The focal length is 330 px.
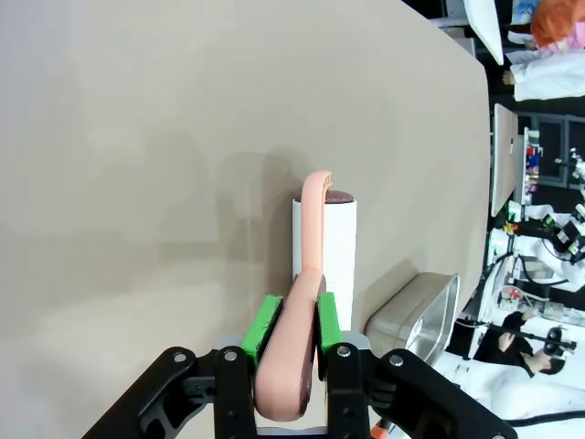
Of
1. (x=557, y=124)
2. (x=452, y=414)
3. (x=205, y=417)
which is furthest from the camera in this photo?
(x=557, y=124)

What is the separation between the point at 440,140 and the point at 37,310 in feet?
1.617

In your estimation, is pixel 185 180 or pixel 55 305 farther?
pixel 185 180

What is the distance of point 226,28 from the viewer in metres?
0.172

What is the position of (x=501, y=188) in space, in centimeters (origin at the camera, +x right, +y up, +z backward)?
(114.2, 19.6, -155.5)

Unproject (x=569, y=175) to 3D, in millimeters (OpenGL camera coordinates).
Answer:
(3259, 583, -2879)

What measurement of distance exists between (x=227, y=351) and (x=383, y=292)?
0.938ft

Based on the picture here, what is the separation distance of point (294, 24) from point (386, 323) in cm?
29.4

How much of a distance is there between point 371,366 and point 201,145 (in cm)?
13.9

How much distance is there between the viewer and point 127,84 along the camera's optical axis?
138mm

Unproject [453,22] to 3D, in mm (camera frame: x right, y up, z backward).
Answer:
(485, 606, -781)

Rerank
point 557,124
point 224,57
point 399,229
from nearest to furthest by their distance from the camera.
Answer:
point 224,57 < point 399,229 < point 557,124

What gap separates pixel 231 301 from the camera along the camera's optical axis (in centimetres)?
20.6

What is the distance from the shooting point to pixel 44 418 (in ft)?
0.387

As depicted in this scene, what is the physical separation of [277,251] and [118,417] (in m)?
0.165

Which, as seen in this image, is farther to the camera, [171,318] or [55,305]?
[171,318]

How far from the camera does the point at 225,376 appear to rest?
9.6 centimetres

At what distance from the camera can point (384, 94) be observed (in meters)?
0.310

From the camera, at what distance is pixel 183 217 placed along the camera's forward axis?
0.570ft

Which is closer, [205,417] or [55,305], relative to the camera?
[55,305]

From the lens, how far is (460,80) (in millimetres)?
500

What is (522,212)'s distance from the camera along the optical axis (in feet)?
6.640

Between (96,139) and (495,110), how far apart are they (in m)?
1.671
